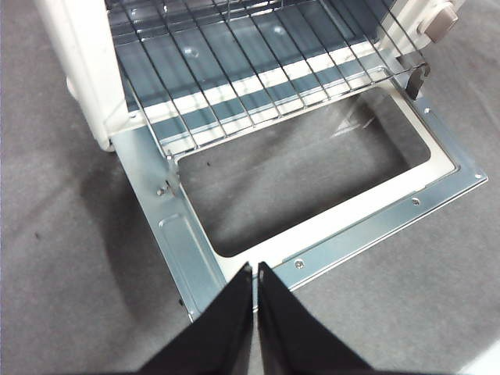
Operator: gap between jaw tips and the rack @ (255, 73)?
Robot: ~21.7 cm
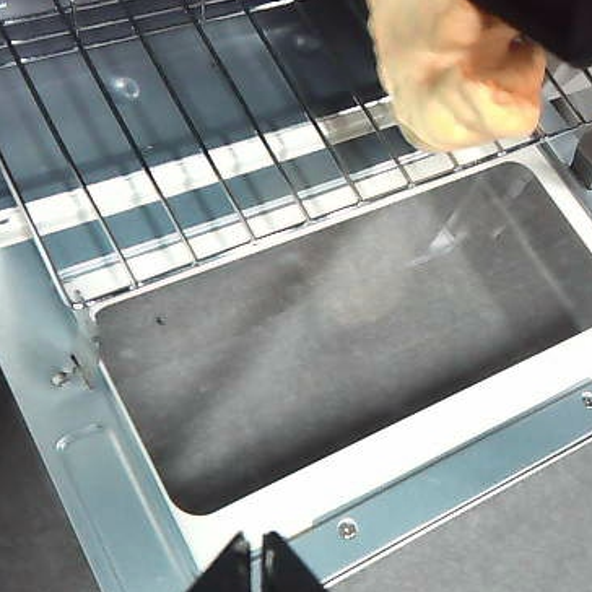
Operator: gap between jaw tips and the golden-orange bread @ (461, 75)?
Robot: ~17.7 cm
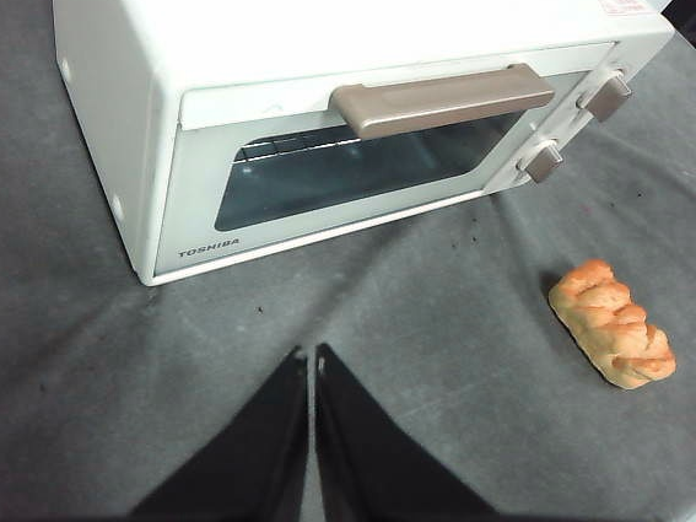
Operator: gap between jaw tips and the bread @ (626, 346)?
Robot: ~38.9 cm
